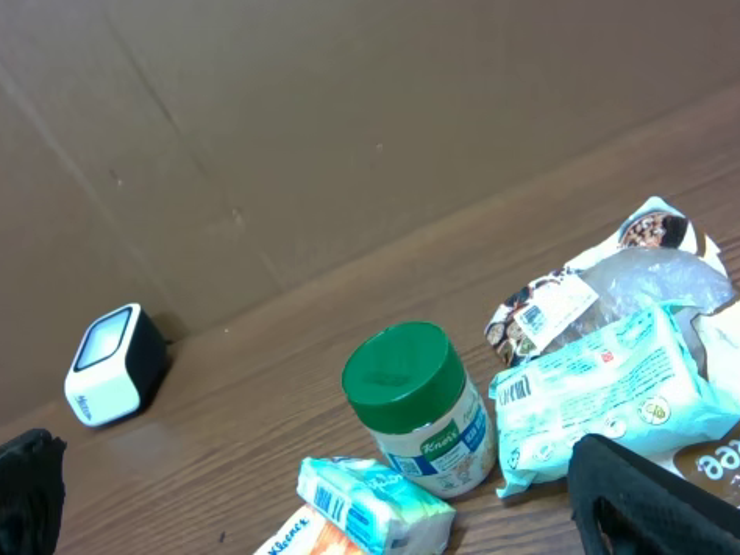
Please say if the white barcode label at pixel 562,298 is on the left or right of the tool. Hmm, right.
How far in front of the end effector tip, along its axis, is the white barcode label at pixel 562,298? 8.6 inches or so.
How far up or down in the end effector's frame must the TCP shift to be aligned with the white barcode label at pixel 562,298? Move the gripper 3.1 inches down.
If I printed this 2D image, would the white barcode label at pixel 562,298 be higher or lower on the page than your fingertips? In the 2D image, the white barcode label at pixel 562,298 appears higher than the fingertips.
